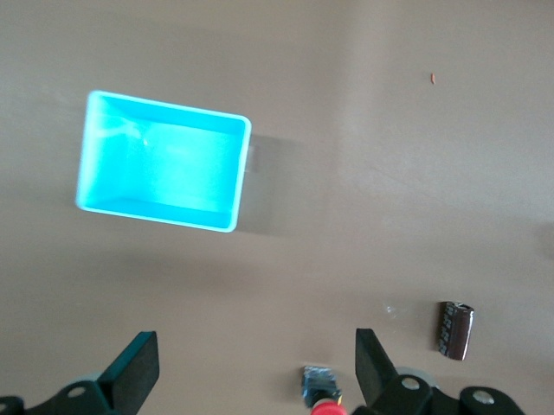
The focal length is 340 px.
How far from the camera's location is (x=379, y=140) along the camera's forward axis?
38.4 centimetres

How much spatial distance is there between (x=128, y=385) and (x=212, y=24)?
36.0 centimetres

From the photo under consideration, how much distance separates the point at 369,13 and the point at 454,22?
0.327 ft

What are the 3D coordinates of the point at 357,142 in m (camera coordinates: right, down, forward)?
(0.089, -0.079, 0.383)

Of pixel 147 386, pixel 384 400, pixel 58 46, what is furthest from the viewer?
pixel 58 46

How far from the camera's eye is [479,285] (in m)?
0.407

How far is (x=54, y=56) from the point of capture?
1.166 feet

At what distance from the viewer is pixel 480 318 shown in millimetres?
411

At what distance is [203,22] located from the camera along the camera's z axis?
362mm

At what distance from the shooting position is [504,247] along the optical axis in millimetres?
405

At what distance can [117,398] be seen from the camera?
0.371 ft

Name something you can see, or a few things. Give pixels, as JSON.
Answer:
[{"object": "red button", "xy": [329, 410]}]

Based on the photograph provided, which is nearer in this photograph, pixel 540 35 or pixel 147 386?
pixel 147 386

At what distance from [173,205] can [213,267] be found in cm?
8.4

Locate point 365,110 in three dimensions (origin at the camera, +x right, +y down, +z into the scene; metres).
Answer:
(0.098, -0.115, 0.380)

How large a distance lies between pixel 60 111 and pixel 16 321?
240 mm

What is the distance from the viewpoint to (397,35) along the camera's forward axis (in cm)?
37.5

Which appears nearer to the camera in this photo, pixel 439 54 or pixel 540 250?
pixel 439 54
